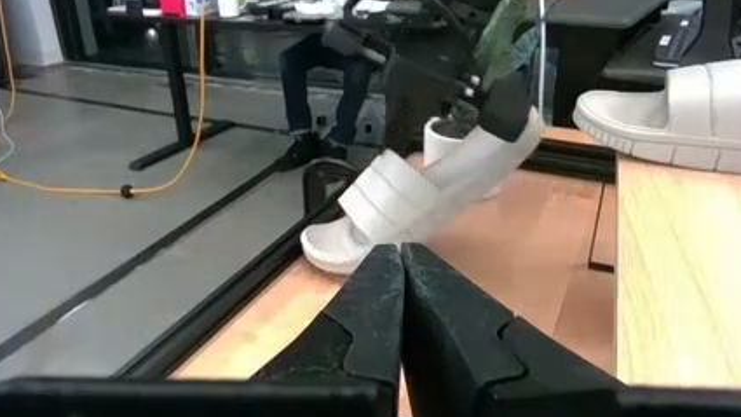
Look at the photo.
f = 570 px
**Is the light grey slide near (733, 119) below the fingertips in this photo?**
No.

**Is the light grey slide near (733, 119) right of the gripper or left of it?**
Hmm, right.

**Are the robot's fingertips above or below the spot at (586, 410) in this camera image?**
The robot's fingertips appear above the spot at (586, 410) in the camera image.

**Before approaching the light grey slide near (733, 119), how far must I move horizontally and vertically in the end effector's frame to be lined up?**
It's 0.233 m to the right and 0.035 m down in the gripper's frame.

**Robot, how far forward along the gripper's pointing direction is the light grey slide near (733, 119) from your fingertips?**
Looks like 0.250 m.

